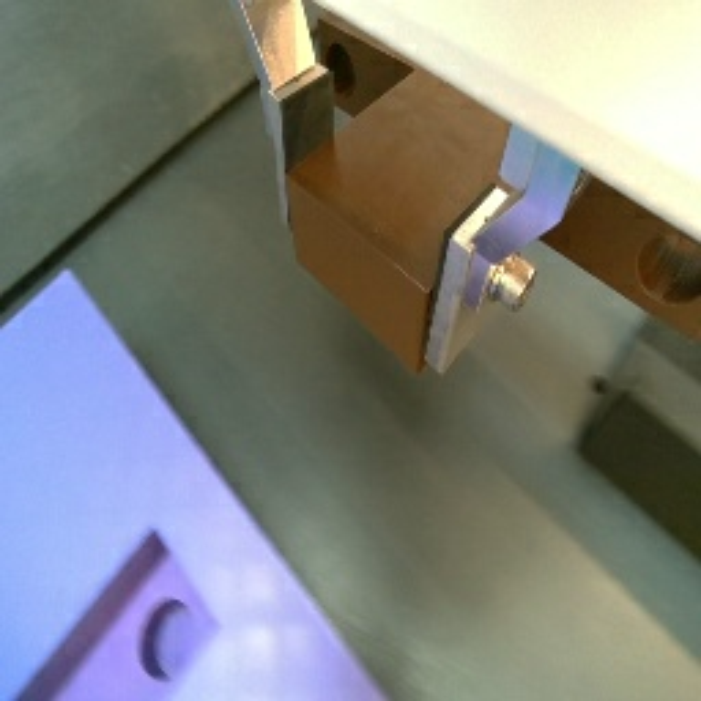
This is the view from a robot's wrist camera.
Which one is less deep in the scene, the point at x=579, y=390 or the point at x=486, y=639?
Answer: Should be the point at x=486, y=639.
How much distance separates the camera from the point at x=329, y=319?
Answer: Approximately 9.2 in.
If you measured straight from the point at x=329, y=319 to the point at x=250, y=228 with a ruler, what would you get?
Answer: Just about 2.8 in.
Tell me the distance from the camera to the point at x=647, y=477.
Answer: The depth is 6.8 in.
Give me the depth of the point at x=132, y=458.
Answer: Close to 6.0 in.
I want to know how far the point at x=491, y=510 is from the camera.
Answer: Roughly 7.5 in from the viewpoint.
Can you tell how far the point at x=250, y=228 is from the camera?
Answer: 10.3 in.
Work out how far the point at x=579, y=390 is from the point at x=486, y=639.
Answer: Roughly 4.0 in in a straight line.
